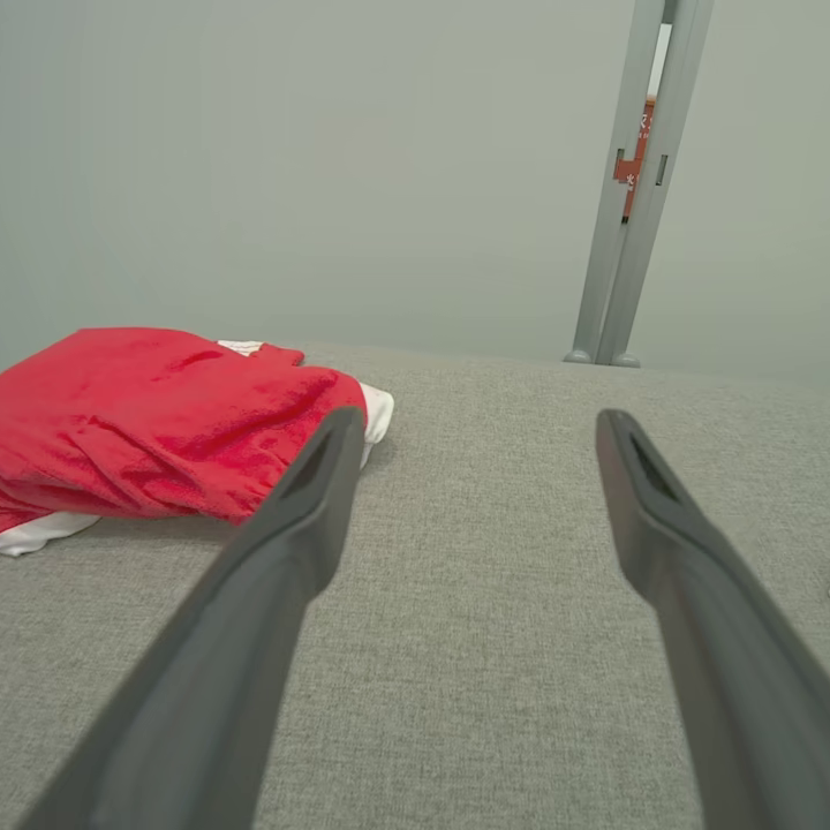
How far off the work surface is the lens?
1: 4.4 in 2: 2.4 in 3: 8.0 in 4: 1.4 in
3: 8.0 in
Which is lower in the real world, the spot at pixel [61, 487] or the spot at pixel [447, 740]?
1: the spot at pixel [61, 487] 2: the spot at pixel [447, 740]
2: the spot at pixel [447, 740]
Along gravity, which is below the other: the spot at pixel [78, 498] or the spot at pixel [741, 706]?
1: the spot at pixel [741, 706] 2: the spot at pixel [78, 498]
2: the spot at pixel [78, 498]
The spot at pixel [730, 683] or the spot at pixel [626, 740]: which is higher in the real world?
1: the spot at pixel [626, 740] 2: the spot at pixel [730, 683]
2: the spot at pixel [730, 683]
